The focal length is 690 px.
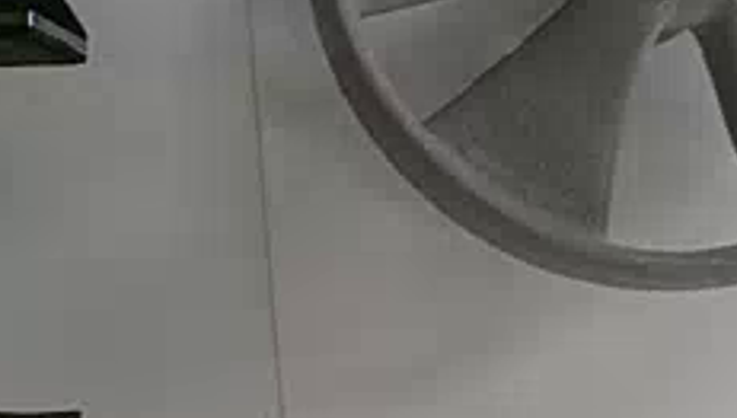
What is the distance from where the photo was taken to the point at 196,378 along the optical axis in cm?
38.3

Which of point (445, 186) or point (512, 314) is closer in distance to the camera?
point (445, 186)

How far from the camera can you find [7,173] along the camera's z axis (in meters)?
0.41

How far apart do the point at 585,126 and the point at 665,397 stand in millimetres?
172

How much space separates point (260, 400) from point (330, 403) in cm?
3.9

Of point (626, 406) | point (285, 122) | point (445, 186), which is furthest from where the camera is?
point (285, 122)

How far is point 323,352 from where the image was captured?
0.38 m

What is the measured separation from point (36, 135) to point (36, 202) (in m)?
0.04

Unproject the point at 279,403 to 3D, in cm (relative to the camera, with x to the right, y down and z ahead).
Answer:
(-4.9, 10.8, 37.7)

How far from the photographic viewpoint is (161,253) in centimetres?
39.4

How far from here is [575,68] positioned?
27.3 centimetres

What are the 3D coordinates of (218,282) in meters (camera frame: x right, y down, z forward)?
(-0.084, 0.042, 0.388)

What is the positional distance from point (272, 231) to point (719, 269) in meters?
0.23

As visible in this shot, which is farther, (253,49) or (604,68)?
(253,49)

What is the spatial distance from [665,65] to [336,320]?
0.752 ft

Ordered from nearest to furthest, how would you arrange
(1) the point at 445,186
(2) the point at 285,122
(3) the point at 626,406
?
(1) the point at 445,186
(3) the point at 626,406
(2) the point at 285,122

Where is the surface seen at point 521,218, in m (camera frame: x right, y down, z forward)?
(0.057, 0.004, 0.255)

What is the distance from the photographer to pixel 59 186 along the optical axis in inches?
15.93

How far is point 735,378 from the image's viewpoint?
35.5cm

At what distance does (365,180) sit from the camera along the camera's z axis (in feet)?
1.27

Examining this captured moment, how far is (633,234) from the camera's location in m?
0.37

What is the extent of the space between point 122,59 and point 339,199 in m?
0.15

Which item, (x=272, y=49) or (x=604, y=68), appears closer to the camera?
(x=604, y=68)
